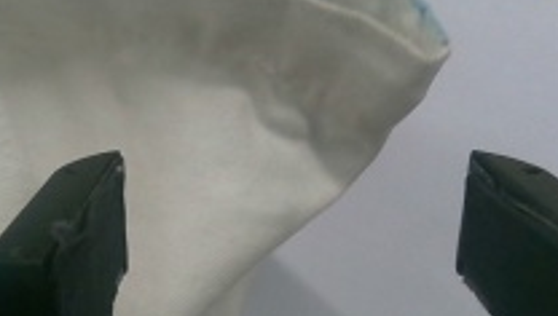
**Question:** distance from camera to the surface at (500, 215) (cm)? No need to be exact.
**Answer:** 9 cm.

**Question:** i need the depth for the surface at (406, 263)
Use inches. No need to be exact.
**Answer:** 9 in.

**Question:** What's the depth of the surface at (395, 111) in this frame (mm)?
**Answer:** 130 mm.

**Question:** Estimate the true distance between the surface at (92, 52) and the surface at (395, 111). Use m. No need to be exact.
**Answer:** 0.07 m.

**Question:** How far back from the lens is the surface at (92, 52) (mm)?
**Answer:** 135 mm.

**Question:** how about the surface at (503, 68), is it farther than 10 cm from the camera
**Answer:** Yes.

